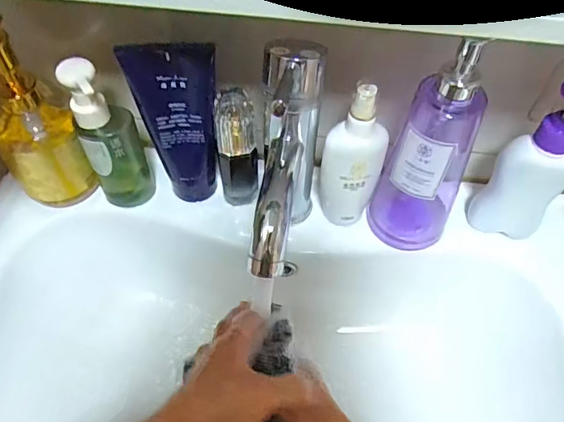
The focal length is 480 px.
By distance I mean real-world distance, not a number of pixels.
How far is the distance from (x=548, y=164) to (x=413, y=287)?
197 mm

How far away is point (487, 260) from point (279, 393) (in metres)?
0.30

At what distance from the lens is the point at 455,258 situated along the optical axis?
50.8 cm

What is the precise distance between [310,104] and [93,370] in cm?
34.4

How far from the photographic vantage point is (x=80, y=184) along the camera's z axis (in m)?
0.45

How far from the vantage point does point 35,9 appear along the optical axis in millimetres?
373

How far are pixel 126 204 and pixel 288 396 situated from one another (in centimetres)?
26.7

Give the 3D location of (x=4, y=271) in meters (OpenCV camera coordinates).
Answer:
(-0.261, 0.057, 0.447)

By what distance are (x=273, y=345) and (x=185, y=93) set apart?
207 millimetres

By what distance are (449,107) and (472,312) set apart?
23.6 cm

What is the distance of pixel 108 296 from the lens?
19.72 inches

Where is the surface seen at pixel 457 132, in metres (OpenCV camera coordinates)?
(0.132, -0.059, 0.359)

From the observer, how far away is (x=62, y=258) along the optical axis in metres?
0.48

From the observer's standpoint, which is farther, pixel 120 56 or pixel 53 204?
pixel 53 204

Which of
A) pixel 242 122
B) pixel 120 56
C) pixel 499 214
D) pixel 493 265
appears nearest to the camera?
pixel 120 56

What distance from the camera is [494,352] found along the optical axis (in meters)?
0.46

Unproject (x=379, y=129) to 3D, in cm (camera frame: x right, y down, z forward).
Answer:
(7.8, -6.5, 37.9)

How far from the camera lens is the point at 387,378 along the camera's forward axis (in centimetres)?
50.0

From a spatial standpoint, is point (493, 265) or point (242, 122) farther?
point (493, 265)

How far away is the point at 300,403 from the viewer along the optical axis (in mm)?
298

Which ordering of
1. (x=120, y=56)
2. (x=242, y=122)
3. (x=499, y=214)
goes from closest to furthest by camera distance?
1. (x=120, y=56)
2. (x=242, y=122)
3. (x=499, y=214)

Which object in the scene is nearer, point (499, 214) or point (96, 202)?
point (499, 214)

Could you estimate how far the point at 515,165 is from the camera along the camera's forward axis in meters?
0.40
